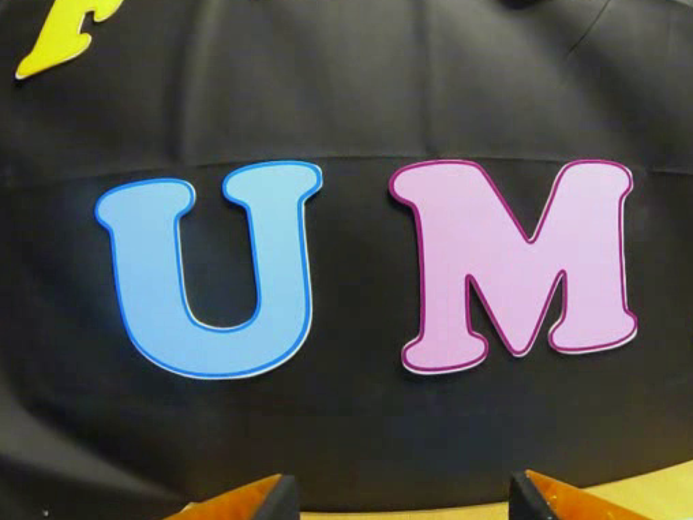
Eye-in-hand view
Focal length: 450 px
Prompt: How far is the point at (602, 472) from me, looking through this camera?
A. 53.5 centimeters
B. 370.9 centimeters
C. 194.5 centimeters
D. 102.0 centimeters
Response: A

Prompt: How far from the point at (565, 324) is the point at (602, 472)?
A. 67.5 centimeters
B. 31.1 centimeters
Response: B

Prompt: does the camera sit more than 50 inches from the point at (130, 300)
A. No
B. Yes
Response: A

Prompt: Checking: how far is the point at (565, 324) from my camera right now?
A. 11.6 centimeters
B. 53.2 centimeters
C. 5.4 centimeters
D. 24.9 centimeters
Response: B

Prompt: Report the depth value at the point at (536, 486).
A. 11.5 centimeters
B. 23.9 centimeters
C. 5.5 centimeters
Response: A

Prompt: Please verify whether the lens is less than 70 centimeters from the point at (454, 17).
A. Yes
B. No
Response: A

